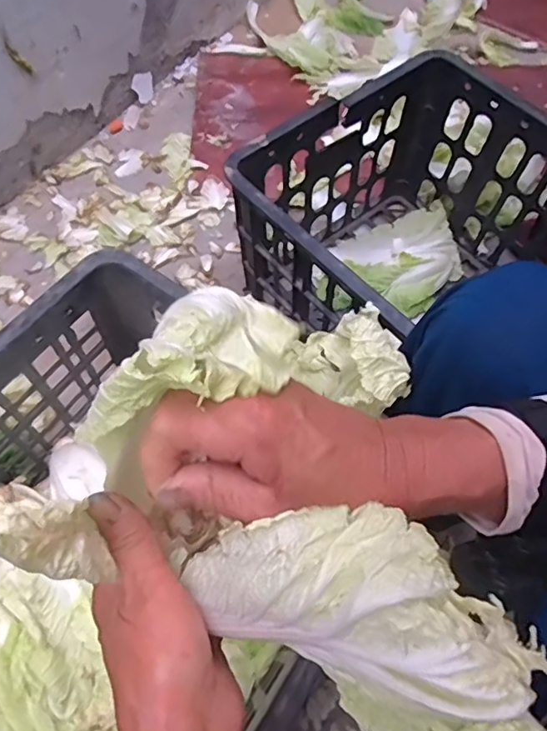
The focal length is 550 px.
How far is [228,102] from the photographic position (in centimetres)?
103.5

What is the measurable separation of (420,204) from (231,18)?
638mm

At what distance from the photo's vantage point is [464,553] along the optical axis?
275mm

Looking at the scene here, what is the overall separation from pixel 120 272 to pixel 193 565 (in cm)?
35.0

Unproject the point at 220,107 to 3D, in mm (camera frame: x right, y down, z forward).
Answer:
(-102, -495, 1025)

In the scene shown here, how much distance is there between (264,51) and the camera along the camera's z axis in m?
1.103

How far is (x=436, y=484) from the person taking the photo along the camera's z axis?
235 millimetres

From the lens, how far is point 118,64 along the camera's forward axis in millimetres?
966

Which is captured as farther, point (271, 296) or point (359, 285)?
point (271, 296)

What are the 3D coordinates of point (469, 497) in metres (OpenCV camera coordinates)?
(0.085, 0.057, 0.238)

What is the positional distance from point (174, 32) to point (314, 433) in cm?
107.6

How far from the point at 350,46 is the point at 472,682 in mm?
1253

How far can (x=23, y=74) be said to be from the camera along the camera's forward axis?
2.664ft

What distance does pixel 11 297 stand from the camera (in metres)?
0.805

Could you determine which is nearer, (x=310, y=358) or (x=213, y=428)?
(x=213, y=428)

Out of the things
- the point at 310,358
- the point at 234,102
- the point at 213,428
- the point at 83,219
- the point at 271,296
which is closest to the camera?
the point at 213,428

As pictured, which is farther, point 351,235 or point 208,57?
point 208,57

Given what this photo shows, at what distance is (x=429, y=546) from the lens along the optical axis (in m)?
0.207

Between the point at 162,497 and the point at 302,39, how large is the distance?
1160mm

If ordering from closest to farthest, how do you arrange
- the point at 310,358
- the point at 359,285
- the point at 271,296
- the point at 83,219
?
the point at 310,358, the point at 359,285, the point at 271,296, the point at 83,219

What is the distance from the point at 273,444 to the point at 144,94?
1003mm

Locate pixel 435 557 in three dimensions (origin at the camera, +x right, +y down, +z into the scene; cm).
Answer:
(6.0, 7.1, 20.6)

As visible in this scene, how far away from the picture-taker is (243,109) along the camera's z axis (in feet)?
3.372
